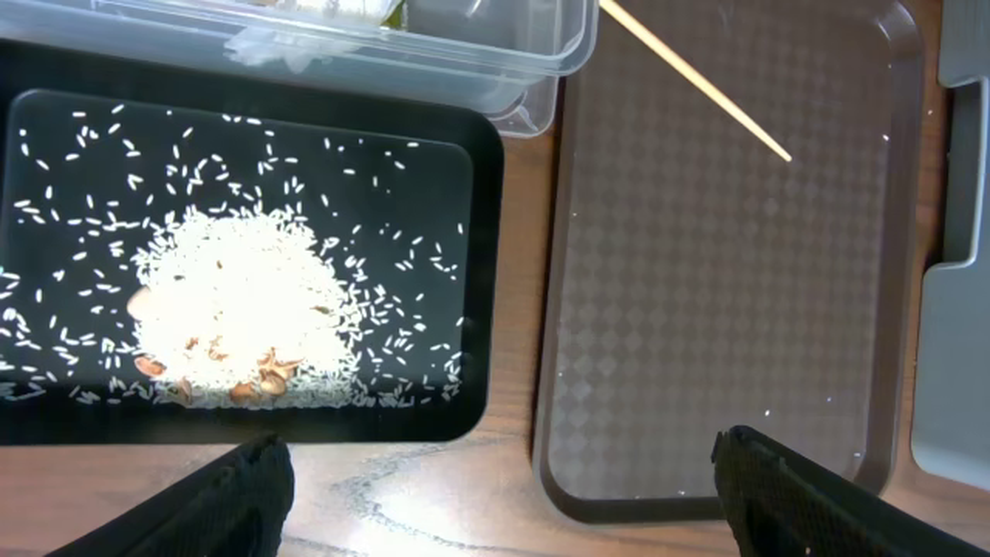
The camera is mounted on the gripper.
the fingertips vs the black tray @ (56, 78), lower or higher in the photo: lower
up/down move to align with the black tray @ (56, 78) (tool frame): 53 millimetres up
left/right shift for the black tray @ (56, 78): 228 millimetres left
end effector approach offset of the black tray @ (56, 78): 205 millimetres
